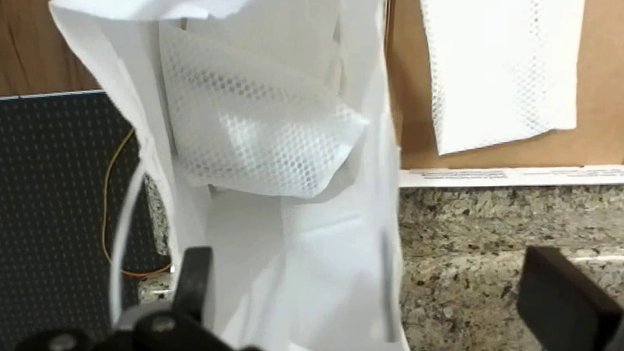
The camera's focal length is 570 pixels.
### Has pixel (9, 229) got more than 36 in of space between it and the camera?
Yes

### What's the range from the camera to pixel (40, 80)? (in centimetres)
Approximately 139 cm.

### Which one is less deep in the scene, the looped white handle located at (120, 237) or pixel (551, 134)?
Closer: pixel (551, 134)

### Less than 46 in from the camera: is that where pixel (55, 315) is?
No

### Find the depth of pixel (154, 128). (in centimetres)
Estimated at 25 cm.

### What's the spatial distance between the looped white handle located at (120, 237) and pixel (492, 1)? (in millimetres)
My estimate is 1214 mm.

